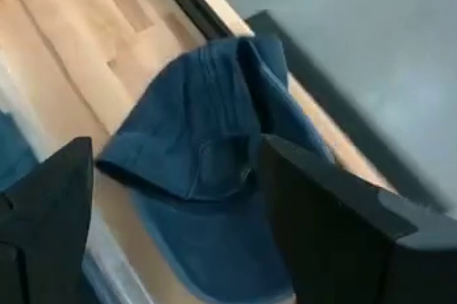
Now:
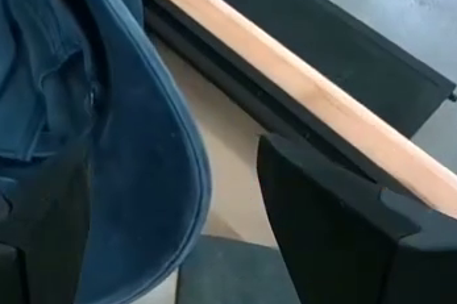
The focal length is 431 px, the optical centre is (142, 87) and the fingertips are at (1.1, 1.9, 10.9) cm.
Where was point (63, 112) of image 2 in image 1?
[215, 172]
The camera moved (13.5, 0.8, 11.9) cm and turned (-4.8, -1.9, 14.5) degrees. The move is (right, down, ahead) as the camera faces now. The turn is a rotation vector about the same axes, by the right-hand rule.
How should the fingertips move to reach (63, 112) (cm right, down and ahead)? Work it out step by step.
Match in image 1: (215, 172)
Lens distortion: small
Without the rotation = (215, 172) rotated by (4.8, 1.9, -14.5) degrees = (243, 113)
Shift in x = 243 − 63 = 180 px
Pixels from centre = 243 − 142 = 101 px
Depth = (focal length × move right − pixels from centre × move ahead) / shift = (431 × 13.5 − 101 × 11.9) / 180 = (5818.5 − 1201.9) / 180 = 4616.6 / 180 = 25.6 cm
Right of the camera = (x − centre x) × depth / focal length = (63 − 142) × 25.6 / 431 = -4.7 cm
Down from the camera = (y − centre y) × depth / focal length = (112 − 87) × 25.6 / 431 = 1.5 cm
Offset = (right, down, depth) − fingertips = (-4.7, 1.5, 25.6) − (1.1, 1.9, 10.9) = (-5.8, -0.4, 14.7) cm
Between the fingers? no
